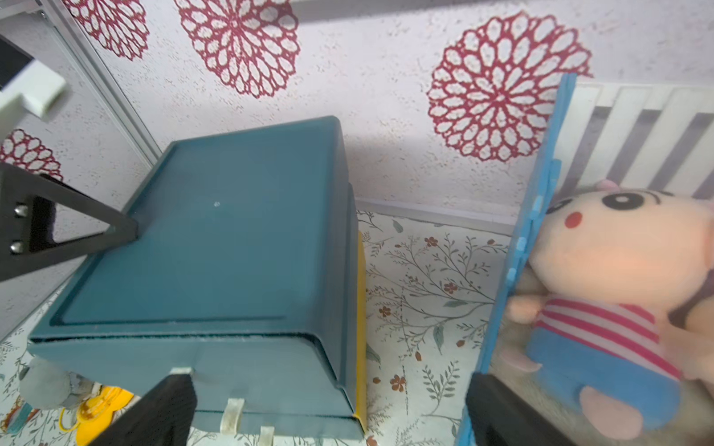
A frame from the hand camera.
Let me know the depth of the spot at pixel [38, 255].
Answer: Roughly 0.178 m.
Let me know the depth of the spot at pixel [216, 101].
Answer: Roughly 0.536 m.
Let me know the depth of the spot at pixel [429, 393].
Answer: Roughly 0.329 m.
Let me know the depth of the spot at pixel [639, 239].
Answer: Roughly 0.228 m.
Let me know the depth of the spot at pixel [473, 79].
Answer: Roughly 0.379 m.
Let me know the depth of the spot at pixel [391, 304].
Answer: Roughly 0.403 m.
